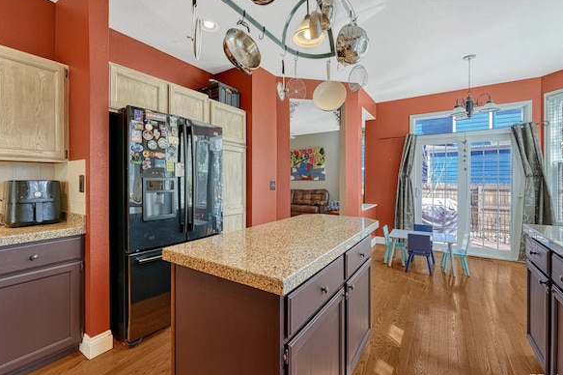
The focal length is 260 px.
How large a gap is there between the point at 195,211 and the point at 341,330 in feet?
4.96

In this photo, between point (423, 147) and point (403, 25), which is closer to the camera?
point (403, 25)

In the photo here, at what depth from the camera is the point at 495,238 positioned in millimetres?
4113

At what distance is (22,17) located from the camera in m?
2.00

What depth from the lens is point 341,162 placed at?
397cm

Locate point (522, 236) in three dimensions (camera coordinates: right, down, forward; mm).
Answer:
(3553, 713, 3822)

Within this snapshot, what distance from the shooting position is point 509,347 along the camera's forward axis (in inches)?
77.9

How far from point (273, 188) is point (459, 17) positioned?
2.68 metres

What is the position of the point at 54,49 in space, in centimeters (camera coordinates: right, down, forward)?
(-191, -116, 217)

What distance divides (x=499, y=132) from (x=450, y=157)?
0.72 meters

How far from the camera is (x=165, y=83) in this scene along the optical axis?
96.6 inches

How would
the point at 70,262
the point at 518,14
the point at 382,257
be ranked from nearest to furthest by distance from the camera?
the point at 70,262 < the point at 518,14 < the point at 382,257

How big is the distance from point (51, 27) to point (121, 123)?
1.18 m

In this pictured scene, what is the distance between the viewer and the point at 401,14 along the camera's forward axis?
88.6 inches

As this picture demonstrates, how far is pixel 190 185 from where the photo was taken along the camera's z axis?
2235 mm

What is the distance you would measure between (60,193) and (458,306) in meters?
3.66

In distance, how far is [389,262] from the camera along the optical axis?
12.6ft

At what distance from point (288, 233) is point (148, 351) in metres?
1.40

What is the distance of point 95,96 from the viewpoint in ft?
5.98

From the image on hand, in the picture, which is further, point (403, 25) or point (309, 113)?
point (309, 113)

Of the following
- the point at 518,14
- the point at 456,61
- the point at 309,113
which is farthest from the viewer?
the point at 309,113

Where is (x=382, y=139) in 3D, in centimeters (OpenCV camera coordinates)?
(192, -91, 489)
